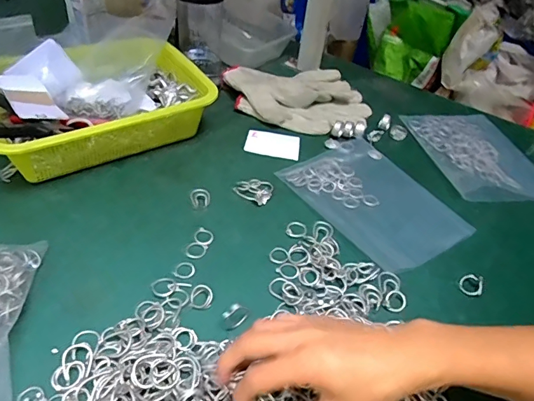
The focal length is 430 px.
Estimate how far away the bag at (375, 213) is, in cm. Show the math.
Opposite edges: (275, 173), (474, 231)
True size ≈ 25.5 cm
Size in the image = √((474 - 275)² + (231 - 173)²) = 207 px
Distance = focal length · true size / size in the image = 430 · 25.5 / 207 = 53.0 cm
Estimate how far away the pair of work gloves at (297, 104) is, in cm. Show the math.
Opposite edges: (235, 105), (371, 109)
True size ≈ 21.3 cm
Size in the image = √((371 - 235)² + (109 - 105)²) = 136 px
Distance = focal length · true size / size in the image = 430 · 21.3 / 136 = 67.3 cm
